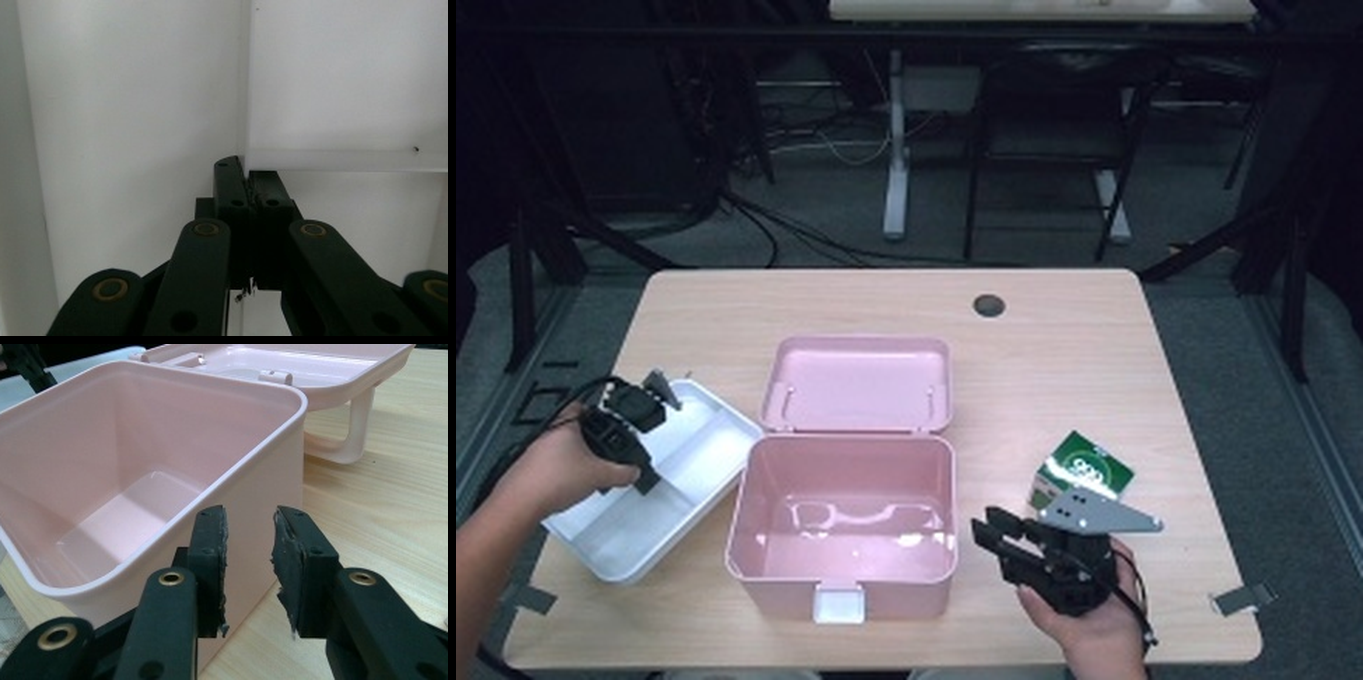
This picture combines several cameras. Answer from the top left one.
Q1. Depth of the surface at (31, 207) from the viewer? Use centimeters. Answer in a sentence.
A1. The camera sees the surface at (31, 207) at a depth of 16.2 cm.

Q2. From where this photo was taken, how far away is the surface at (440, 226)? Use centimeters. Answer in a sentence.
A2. The surface at (440, 226) has a depth from the camera of 17.5 cm.

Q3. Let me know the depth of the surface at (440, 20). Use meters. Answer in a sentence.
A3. The surface at (440, 20) lies at roughly 0.145 m from the camera.

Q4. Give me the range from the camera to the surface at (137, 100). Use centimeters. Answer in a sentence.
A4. From the viewpoint of this photo, the surface at (137, 100) is 15.9 cm away.

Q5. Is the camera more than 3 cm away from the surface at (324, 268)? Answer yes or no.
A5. yes

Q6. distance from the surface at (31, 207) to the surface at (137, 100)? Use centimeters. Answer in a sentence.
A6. The surface at (31, 207) and the surface at (137, 100) sit about 8.3 cm from each other.

